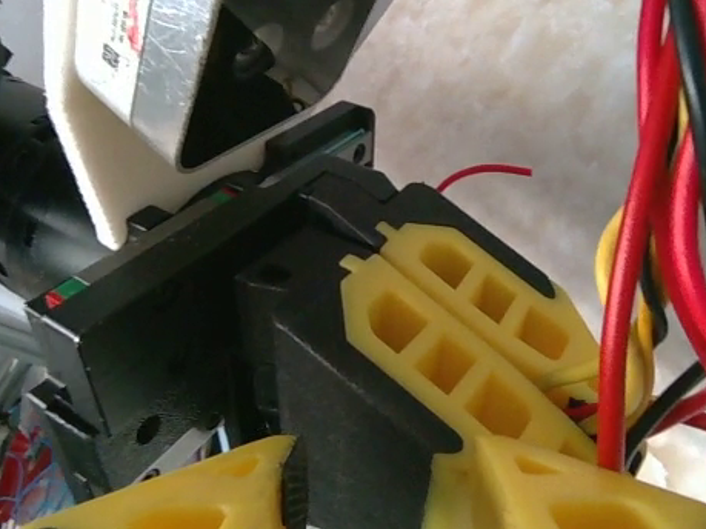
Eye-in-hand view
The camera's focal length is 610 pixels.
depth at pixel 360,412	9.8cm
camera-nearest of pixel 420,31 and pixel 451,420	pixel 451,420
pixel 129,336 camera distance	9.9cm
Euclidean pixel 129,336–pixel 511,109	37.1cm
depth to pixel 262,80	9.9cm
